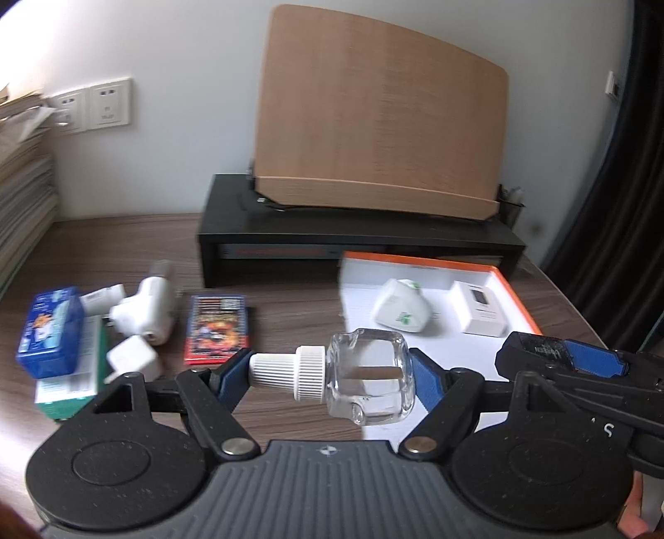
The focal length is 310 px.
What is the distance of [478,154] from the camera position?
0.415 m

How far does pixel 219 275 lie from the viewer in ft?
1.237

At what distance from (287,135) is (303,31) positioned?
0.146 m

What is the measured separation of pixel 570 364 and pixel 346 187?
316mm

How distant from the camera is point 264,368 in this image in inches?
5.00

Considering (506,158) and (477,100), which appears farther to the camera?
(506,158)

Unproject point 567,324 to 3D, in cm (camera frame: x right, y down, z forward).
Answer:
(40.5, 6.9, 41.2)

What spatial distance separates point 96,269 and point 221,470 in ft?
1.394

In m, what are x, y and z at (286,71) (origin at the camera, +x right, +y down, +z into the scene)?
(-0.054, -0.258, 0.310)

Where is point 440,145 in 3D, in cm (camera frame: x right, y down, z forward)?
(16.0, -20.0, 39.6)

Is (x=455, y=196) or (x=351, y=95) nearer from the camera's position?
(x=351, y=95)

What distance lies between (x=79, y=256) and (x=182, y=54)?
346 millimetres

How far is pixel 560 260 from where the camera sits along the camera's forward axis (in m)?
0.739

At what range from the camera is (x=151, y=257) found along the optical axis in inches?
15.02

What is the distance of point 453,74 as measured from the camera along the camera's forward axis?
0.353 m

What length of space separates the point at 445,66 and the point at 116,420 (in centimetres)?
50.3

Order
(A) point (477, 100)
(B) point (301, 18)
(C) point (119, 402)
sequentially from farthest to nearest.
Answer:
1. (A) point (477, 100)
2. (B) point (301, 18)
3. (C) point (119, 402)

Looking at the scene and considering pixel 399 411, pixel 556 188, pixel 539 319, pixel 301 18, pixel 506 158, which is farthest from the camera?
pixel 556 188

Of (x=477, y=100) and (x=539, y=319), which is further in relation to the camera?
(x=539, y=319)

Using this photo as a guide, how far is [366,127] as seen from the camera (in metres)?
0.363

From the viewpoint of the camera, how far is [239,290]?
361 mm

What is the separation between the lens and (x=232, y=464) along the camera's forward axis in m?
0.053

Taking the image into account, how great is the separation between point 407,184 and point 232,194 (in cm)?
24.3
